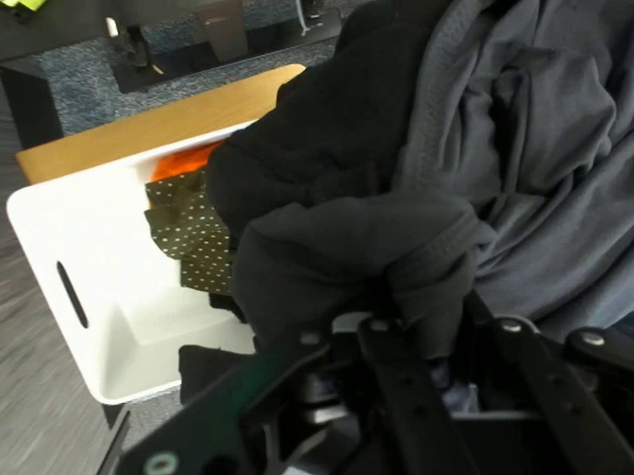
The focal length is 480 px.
- Let me know the depth of the spot at (463, 386). Report lengths in inches. Use a full sentence.
- The z-distance from the camera to the spot at (463, 386) is 5.3 inches.
- does the spot at (76, 111) sit closer to the lens than the spot at (448, 454) does
- no
- If I drew a straight line from the spot at (395, 340) to the spot at (448, 454), how long would it be in inches? Use a full sentence.
- The estimated distance from the spot at (448, 454) to the spot at (395, 340) is 1.8 inches.
- Depth ordering question: the spot at (392, 117) in front of the spot at (395, 340) relative to the camera?
- no
- Quick one: how much further out is the spot at (611, 49) than the spot at (485, 433) in inches? Use a full sentence.
- The distance from the camera to the spot at (611, 49) minus the distance to the spot at (485, 433) comes out to 3.2 inches.
